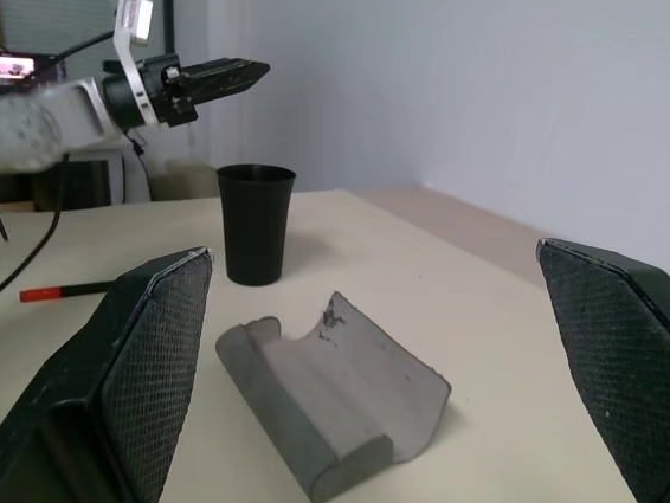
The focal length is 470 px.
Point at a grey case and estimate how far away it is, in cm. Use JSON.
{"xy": [334, 398], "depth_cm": 33.4}
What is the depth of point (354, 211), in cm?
76.6
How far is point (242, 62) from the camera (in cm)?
43.9
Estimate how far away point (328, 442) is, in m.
0.264
